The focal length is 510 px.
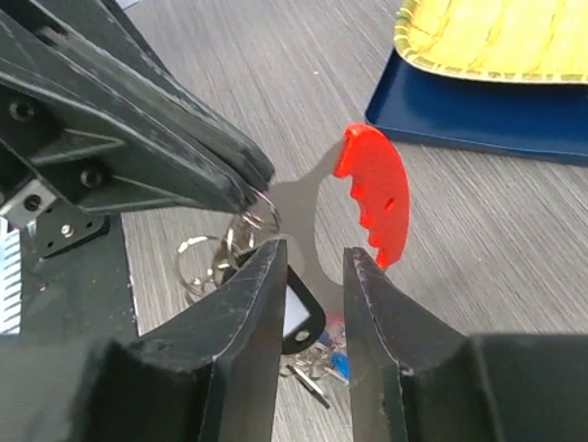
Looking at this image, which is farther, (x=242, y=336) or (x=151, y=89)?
(x=151, y=89)

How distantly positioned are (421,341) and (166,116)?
0.287 ft

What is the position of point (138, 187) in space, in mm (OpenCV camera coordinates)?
(-49, -11, 163)

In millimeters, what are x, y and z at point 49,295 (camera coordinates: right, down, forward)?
(-205, 62, 440)

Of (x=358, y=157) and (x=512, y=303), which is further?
(x=512, y=303)

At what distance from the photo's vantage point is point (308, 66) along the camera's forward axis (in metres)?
0.481

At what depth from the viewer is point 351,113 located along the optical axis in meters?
0.436

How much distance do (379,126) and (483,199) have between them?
3.86 inches

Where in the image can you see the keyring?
(244, 226)

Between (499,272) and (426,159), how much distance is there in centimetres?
10.6

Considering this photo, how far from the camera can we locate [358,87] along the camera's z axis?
44.7 centimetres

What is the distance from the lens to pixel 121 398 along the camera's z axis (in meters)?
0.040

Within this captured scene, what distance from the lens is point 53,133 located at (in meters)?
0.167

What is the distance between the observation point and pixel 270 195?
0.463 ft

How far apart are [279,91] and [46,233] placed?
9.79 inches

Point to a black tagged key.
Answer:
(295, 310)

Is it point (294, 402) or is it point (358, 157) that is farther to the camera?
point (294, 402)

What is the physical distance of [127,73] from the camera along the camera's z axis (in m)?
0.133

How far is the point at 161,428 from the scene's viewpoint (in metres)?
0.050
